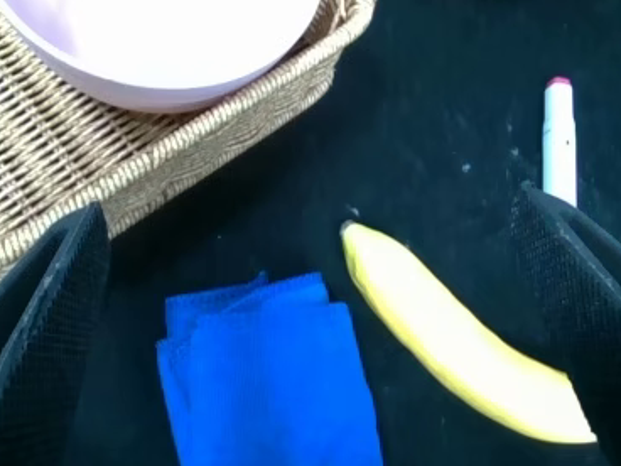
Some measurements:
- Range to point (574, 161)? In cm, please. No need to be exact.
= 34
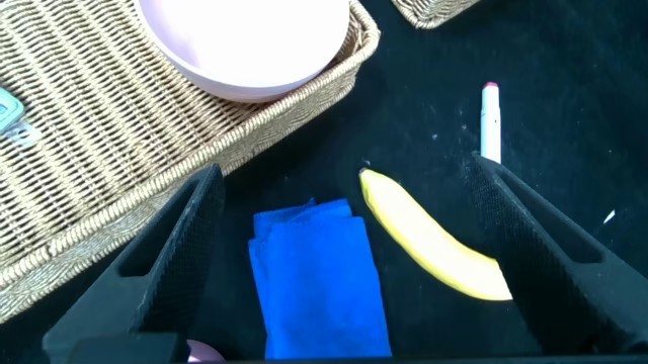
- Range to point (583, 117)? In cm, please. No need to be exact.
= 36
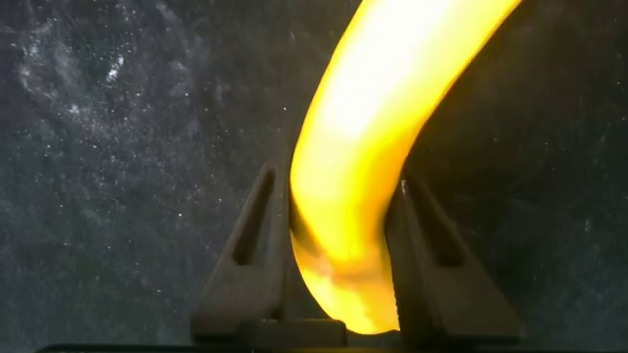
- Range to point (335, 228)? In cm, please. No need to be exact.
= 11
